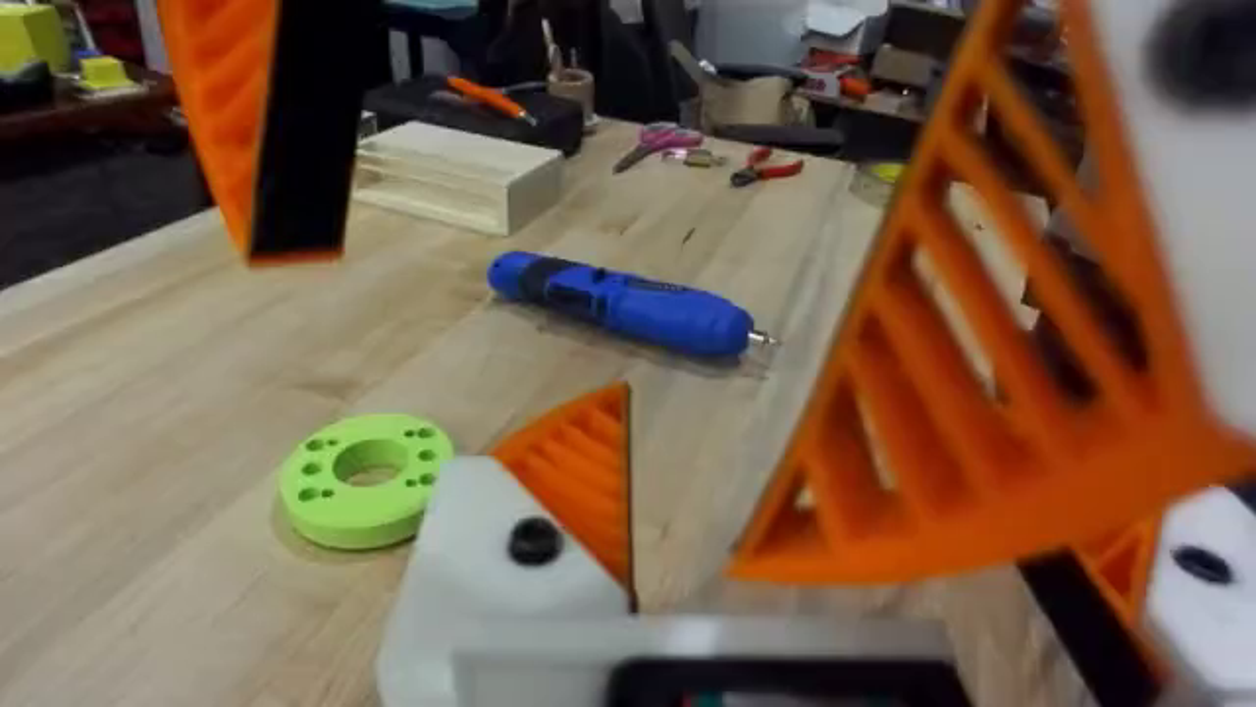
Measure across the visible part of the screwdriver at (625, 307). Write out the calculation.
True span ≈ 4.5 cm
Edge pixels: (618, 336), (633, 275)
Span in pixels = √((633 − 618)² + (336 − 275)²) = 63 px
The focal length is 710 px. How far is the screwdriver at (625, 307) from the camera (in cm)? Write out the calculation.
Distance from the camera = focal length × true span ÷ span in pixels = 710 × 4.5 ÷ 63 = 50.7 cm
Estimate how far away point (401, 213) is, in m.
0.700
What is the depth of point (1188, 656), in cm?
12.0
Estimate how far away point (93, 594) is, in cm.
32.1
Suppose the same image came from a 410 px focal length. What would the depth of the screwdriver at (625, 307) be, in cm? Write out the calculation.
Distance from the camera = focal length × true span ÷ span in pixels = 410 × 4.5 ÷ 63 = 29.3 cm
